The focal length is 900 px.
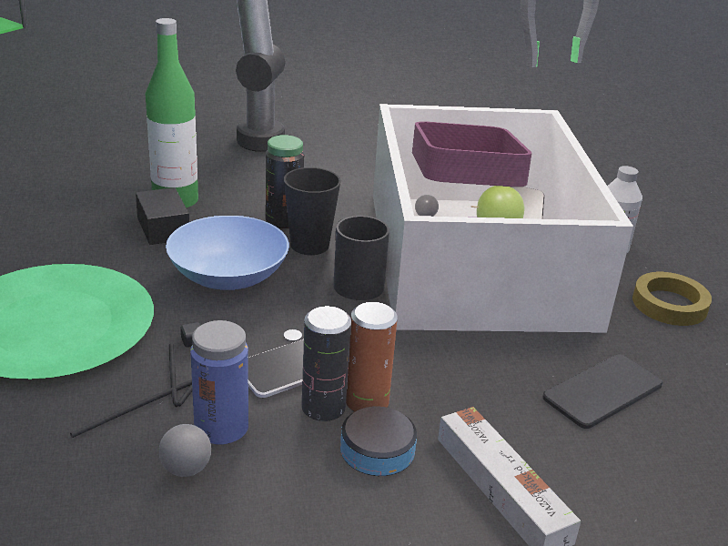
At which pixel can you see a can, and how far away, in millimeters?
(325, 363), 1020 millimeters

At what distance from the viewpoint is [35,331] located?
46.38 inches

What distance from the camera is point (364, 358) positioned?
1036mm

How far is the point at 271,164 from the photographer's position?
1.401 metres

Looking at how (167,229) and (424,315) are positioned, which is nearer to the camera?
(424,315)

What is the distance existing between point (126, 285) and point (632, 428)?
70.2cm

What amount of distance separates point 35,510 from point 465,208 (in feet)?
2.895

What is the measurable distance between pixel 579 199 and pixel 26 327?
0.803m

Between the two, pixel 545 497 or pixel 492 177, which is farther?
pixel 492 177

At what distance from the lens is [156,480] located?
97.4cm

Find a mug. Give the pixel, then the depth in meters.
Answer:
[360,257], 1.259 meters

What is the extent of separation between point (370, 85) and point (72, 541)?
4.508 feet

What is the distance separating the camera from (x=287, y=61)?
215.1cm

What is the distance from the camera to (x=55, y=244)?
1.375 meters

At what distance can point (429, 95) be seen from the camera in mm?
2019

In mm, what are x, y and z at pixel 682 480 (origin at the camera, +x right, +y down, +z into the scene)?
(361, 235, 1023)

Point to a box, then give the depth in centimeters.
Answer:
[160,214], 137.9 centimeters

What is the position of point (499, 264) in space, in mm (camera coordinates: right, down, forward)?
(179, -11, 1194)

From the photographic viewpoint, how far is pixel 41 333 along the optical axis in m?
1.176

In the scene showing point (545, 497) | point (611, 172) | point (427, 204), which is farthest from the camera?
point (611, 172)
